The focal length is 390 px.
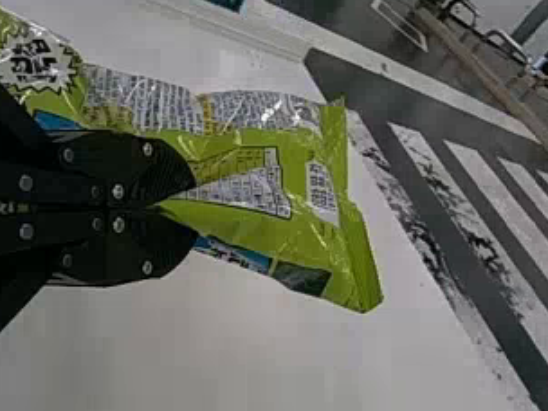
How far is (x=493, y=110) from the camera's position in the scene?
5.252 metres

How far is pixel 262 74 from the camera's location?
677mm

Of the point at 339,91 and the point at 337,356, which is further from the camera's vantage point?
the point at 339,91

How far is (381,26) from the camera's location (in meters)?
5.168

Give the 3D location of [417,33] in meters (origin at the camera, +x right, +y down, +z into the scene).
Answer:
(2.383, -2.874, 6.273)

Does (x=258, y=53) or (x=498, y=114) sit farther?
(x=498, y=114)

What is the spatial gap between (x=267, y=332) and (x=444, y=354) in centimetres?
22.4

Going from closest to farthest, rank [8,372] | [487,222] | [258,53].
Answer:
[8,372], [258,53], [487,222]

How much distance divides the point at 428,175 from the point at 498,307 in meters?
1.020

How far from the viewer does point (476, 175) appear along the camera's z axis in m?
3.131

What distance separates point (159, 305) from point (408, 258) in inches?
13.21

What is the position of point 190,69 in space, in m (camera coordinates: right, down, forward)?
(-0.119, -0.196, 0.578)

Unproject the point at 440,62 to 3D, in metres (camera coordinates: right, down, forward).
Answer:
(2.508, -2.165, 5.641)

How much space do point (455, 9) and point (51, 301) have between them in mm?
10144

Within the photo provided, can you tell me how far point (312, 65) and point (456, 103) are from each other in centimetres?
241.9

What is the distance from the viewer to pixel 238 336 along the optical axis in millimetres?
329

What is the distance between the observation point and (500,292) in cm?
206.5

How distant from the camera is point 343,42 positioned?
3803mm

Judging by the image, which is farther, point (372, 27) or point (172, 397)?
point (372, 27)

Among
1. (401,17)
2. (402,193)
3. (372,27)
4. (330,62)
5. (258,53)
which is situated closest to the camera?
(258,53)

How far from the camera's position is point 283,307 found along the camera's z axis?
1.213 feet

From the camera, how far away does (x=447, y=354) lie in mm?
429

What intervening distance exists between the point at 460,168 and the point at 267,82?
2.828m
